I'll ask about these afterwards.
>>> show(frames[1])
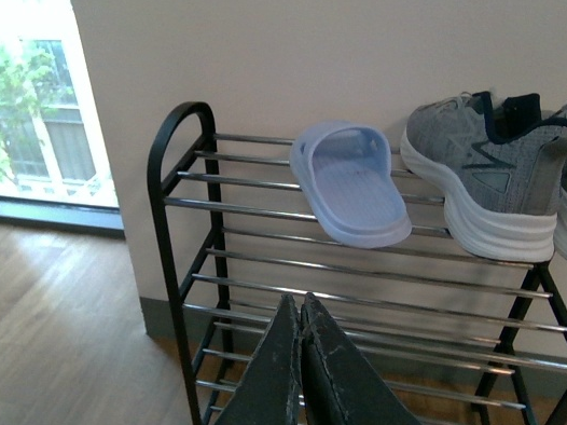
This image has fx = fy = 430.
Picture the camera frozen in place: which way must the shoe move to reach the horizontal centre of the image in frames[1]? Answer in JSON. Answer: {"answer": "left"}
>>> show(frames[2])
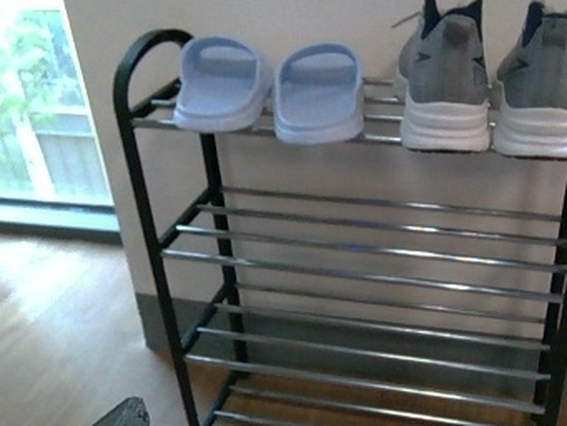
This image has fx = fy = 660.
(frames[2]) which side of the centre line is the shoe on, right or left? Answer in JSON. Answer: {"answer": "right"}
